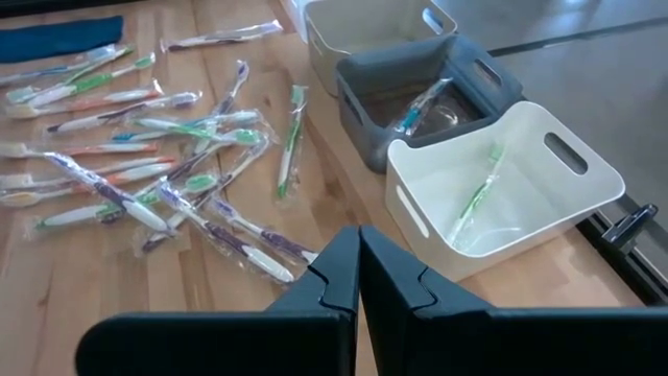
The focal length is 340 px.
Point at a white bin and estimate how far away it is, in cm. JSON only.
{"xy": [546, 194], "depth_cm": 38.8}
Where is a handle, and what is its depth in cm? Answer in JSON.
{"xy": [622, 233], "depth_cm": 34.1}
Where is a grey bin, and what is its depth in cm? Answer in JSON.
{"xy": [383, 76], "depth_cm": 45.2}
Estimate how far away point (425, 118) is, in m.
0.464
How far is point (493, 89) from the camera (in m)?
0.430
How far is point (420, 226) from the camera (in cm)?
30.8
